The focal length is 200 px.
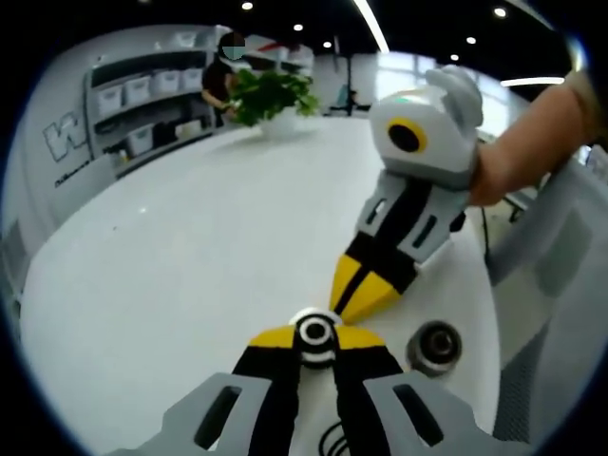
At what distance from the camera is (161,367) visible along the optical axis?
10.2 centimetres

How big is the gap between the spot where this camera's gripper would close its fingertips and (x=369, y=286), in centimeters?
4.3

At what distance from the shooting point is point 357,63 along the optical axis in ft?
11.126

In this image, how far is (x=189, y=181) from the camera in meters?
0.408

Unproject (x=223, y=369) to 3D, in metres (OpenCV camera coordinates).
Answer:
(-0.063, 0.098, 0.112)

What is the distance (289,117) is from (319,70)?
180.10 inches

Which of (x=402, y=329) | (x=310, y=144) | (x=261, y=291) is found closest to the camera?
(x=402, y=329)

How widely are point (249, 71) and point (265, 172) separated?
526 mm

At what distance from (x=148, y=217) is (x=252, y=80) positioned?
0.600 meters

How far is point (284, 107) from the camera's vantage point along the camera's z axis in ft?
2.034

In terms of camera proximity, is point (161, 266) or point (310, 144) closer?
point (161, 266)

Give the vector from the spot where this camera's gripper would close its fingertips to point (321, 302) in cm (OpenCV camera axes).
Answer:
(0.5, -0.1, 4.6)

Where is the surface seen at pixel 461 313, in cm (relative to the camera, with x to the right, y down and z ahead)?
(13.7, 7.4, 13.6)

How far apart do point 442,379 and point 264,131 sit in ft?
2.726

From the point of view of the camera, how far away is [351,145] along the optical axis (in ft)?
1.959

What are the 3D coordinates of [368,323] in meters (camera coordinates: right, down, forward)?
(0.045, 0.071, 0.143)

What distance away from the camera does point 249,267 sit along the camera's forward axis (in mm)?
194

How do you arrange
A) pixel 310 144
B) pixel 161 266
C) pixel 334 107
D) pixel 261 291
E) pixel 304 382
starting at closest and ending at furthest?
pixel 304 382
pixel 261 291
pixel 161 266
pixel 310 144
pixel 334 107

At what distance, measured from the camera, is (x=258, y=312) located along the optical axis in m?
0.154

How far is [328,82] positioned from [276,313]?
16.809ft

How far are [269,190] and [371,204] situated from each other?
221 mm

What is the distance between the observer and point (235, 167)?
455 mm

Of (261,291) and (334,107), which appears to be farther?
(334,107)

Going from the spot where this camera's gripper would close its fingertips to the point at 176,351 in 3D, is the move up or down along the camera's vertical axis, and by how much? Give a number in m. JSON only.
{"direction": "down", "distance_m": 0.038}

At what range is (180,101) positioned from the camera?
5.698ft

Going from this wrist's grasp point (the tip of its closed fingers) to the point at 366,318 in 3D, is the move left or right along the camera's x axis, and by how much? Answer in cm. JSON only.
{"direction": "right", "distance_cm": 4.0}

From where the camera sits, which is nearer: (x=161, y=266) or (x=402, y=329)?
(x=402, y=329)
